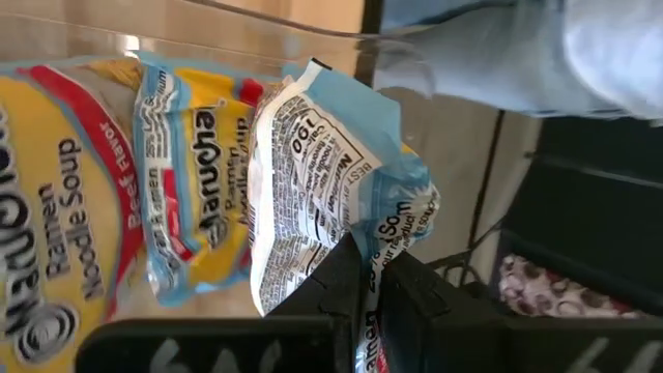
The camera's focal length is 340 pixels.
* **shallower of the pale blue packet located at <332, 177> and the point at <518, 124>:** pale blue packet located at <332, 177>
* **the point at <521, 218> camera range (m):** 2.1
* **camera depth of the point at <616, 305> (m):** 1.7
